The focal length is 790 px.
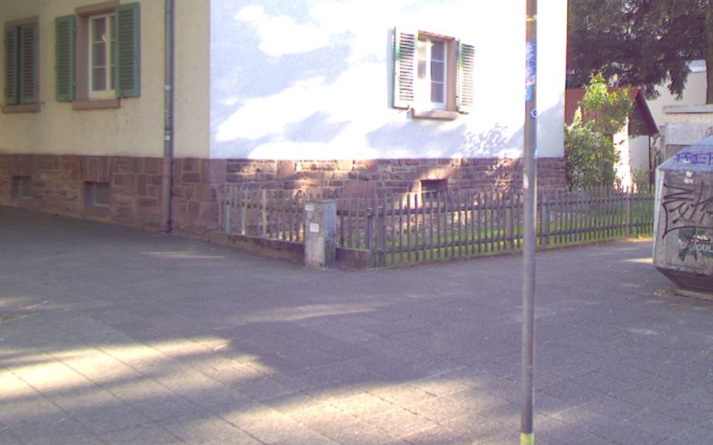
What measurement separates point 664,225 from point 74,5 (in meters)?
9.96

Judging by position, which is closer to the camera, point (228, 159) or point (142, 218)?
point (228, 159)

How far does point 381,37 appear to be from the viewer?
43.3 feet

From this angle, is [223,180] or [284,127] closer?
[223,180]

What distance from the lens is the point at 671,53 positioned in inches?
1088

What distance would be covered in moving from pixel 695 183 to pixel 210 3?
6.71m

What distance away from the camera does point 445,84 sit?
1487 cm

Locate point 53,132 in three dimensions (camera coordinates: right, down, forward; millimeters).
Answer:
(-5078, -1476, 13789)

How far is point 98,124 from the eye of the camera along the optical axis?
1281 centimetres

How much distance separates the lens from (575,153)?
740 inches

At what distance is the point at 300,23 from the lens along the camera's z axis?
1188cm

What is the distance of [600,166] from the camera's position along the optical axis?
61.3 ft

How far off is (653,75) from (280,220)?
2741 cm

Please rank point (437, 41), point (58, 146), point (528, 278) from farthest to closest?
point (437, 41)
point (58, 146)
point (528, 278)

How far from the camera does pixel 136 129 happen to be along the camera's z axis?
12081mm

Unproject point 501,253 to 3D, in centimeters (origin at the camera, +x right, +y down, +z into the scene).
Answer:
(189, 39, 1029)

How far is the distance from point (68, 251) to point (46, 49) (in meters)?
5.70

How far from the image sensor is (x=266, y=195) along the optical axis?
37.5 feet

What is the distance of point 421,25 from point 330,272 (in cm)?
671

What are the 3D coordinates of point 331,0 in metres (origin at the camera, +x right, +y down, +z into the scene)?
(-0.38, -3.36, 12.32)

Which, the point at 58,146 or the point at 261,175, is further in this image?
the point at 58,146

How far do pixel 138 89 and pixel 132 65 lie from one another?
0.38 meters

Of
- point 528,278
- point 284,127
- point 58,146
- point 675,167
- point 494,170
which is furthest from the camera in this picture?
point 494,170
